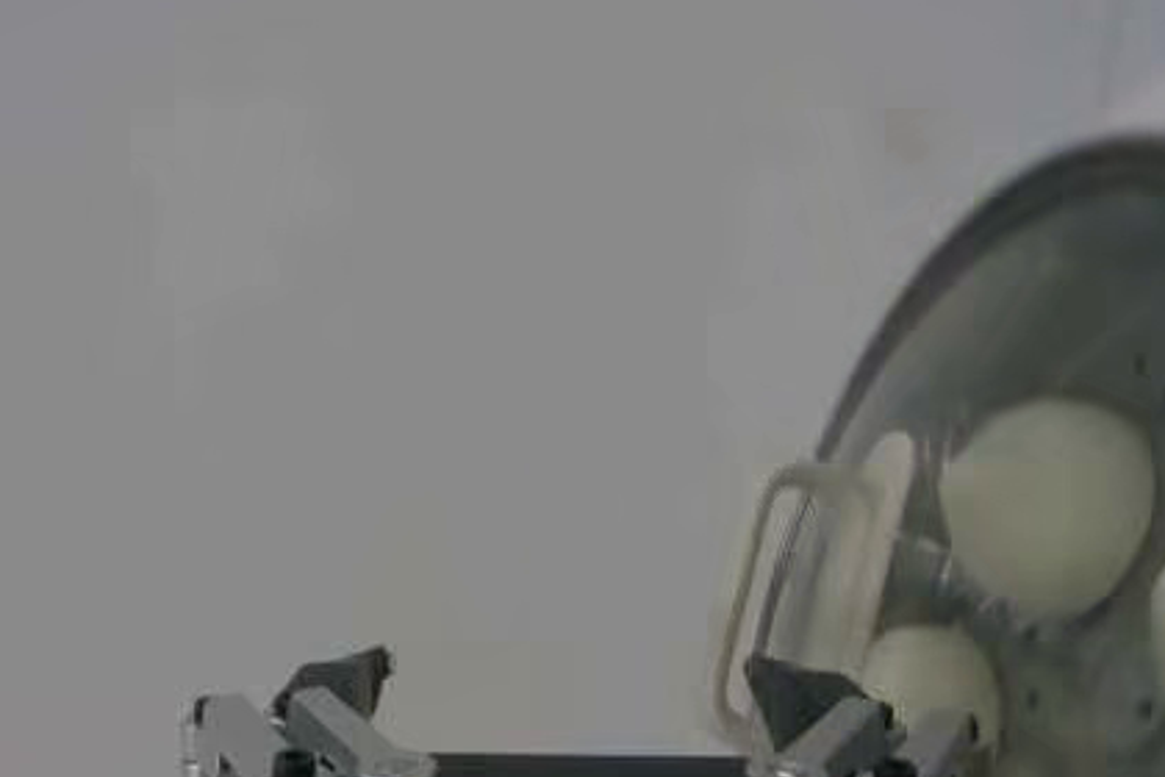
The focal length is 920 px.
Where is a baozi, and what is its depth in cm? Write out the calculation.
Position in the image: (1041, 503)
Edge pixels: (990, 593), (1103, 405)
Apparent size = √((1103 − 990)² + (593 − 405)²) = 219 px
Actual size ≈ 7.6 cm
Distance = focal length × actual size / apparent size = 920 × 7.6 / 219 = 31.9 cm
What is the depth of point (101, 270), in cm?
58.2
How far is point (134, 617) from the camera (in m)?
0.557
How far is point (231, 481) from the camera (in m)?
0.571
